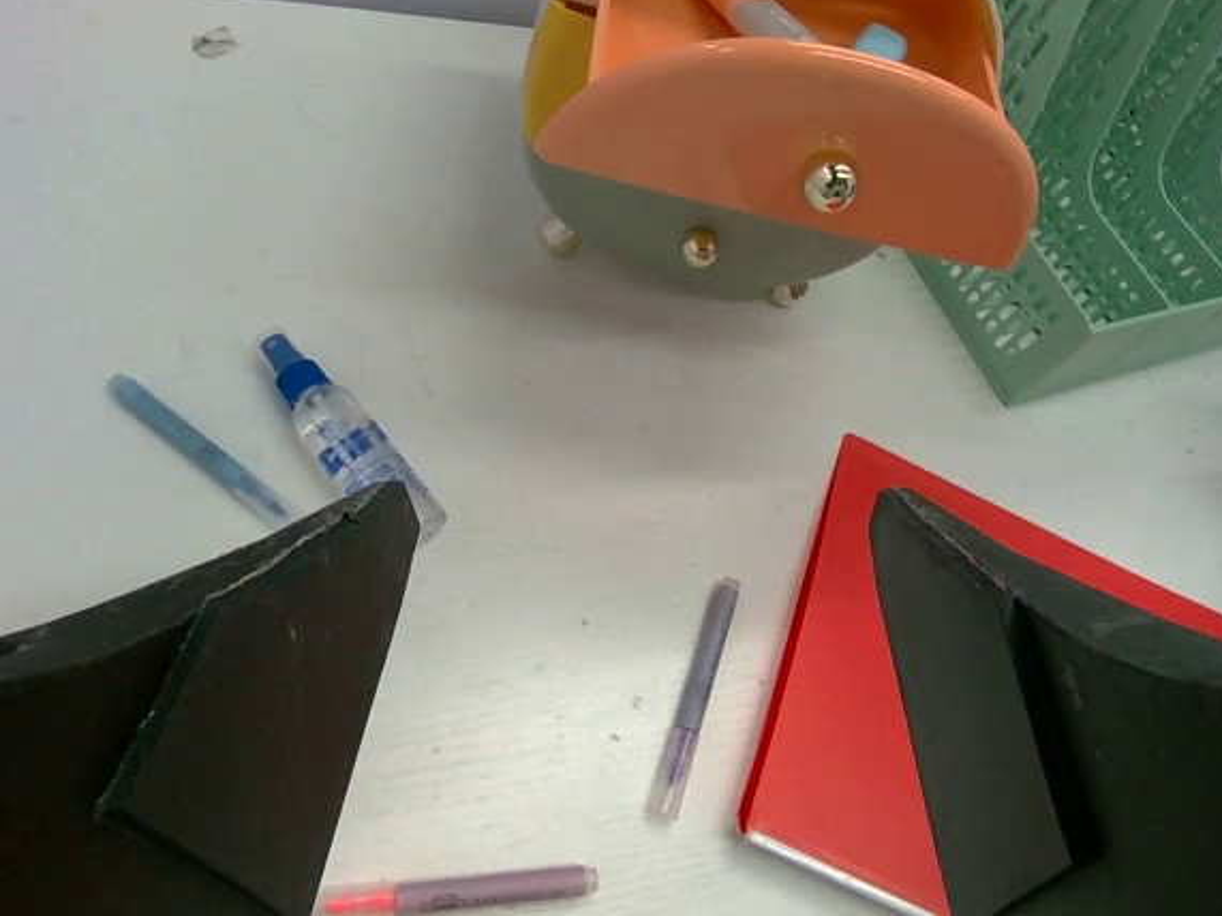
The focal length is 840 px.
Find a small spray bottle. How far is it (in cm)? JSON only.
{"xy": [334, 429], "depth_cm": 39.7}
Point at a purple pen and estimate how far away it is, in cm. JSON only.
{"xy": [563, 882], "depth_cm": 34.6}
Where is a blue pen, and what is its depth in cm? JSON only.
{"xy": [163, 422], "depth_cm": 39.4}
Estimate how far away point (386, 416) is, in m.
0.435
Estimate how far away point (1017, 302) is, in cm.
55.3
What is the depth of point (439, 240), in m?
0.504
